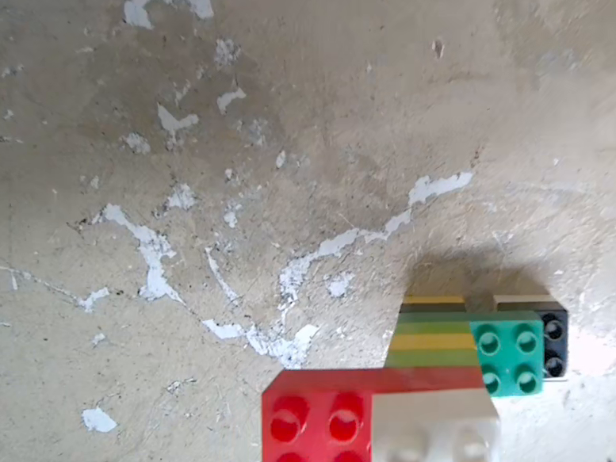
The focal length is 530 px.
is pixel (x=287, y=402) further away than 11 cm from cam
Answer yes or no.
yes
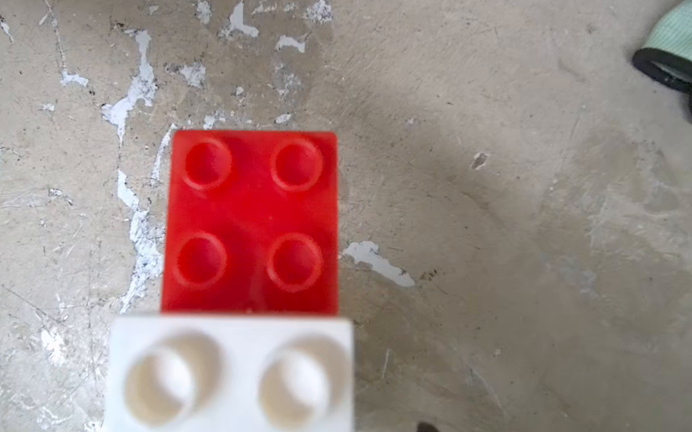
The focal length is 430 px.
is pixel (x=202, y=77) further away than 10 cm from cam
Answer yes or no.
yes
